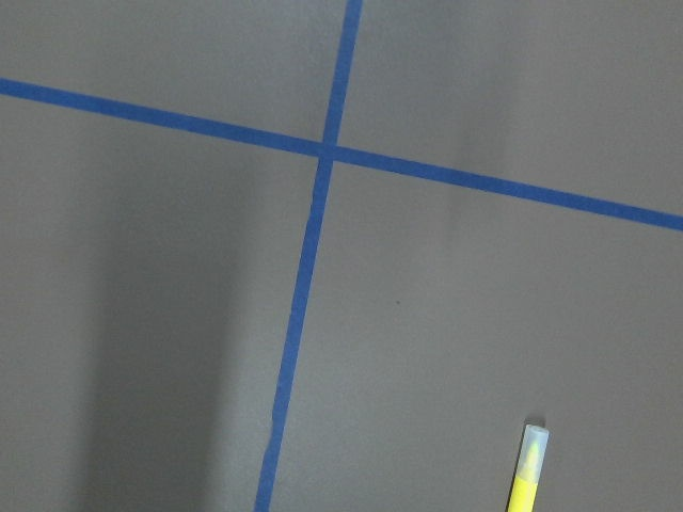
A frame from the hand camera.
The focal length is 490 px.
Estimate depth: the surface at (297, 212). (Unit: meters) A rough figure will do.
Maybe 0.33 meters.
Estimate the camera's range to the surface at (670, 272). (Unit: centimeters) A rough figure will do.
Maybe 35 centimeters.
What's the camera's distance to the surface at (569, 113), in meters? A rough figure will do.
Estimated at 0.34 meters.
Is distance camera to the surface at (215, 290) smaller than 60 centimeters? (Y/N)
Y.
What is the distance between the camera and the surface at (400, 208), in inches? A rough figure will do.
13 inches from the camera.
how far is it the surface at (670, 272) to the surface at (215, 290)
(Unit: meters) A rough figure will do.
Just about 0.32 meters.
